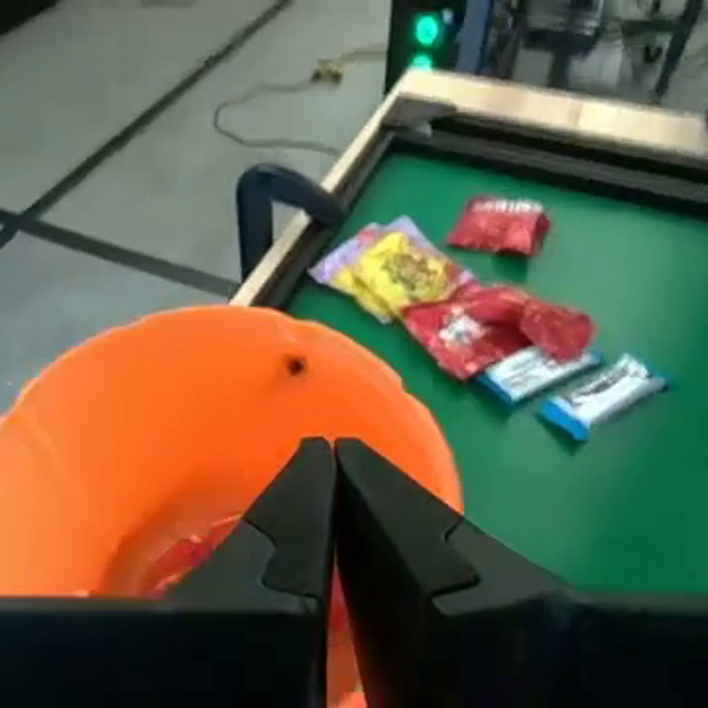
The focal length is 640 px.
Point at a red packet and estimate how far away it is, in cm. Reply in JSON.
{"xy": [504, 225], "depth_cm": 51.0}
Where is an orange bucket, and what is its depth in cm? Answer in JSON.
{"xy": [142, 441], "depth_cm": 31.6}
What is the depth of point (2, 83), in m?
2.708
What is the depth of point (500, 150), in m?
0.588
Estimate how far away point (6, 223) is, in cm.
202.5
